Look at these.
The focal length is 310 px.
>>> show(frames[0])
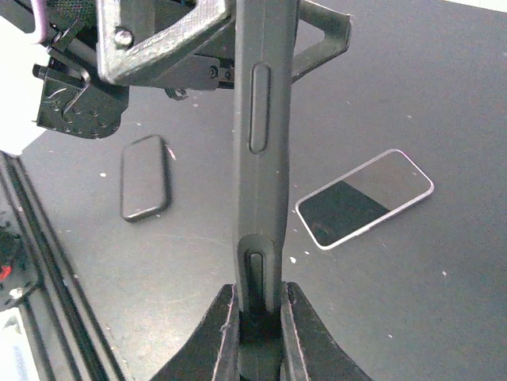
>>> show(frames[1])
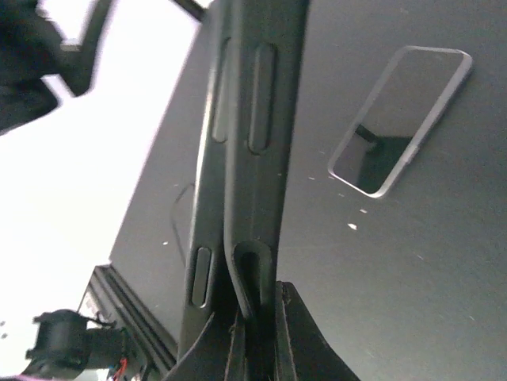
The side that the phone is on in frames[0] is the right.
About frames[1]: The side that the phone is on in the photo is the right.
